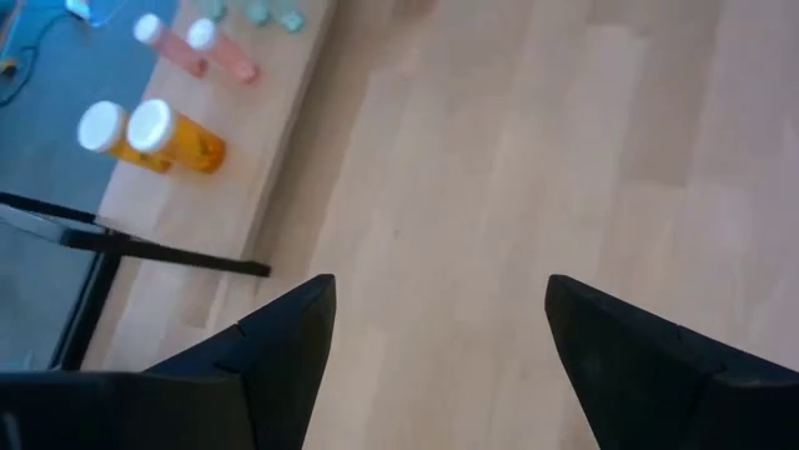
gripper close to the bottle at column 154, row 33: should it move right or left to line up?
Left.

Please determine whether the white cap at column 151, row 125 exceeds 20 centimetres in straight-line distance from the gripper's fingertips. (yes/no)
Yes.

